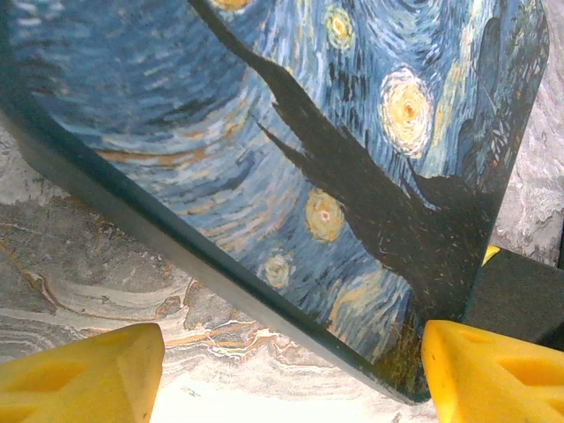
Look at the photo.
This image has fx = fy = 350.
[request] Give the depth of the point at <300, 347> relative to the camera. I need it in centimetres. Tell me briefly.
[reply] 16.7 centimeters from the camera.
[request] Give the depth of the point at <305, 61> relative to the camera. I need it in centimetres. Tell me briefly.
[reply] 7.0 centimeters from the camera.
[request] Give the depth of the point at <414, 195> relative to the camera. I need it in centimetres. Tell me briefly.
[reply] 9.4 centimeters from the camera.
[request] Give the depth of the point at <54, 124> relative to the camera. I need it in centimetres. Tell me briefly.
[reply] 4.9 centimeters from the camera.
[request] Give the depth of the point at <238, 233> relative to the camera. I need it in centimetres. Tell me briefly.
[reply] 6.5 centimeters from the camera.
[request] Give the depth of the point at <455, 109> relative to the camera. I need it in centimetres. Tell me briefly.
[reply] 10.2 centimeters from the camera.
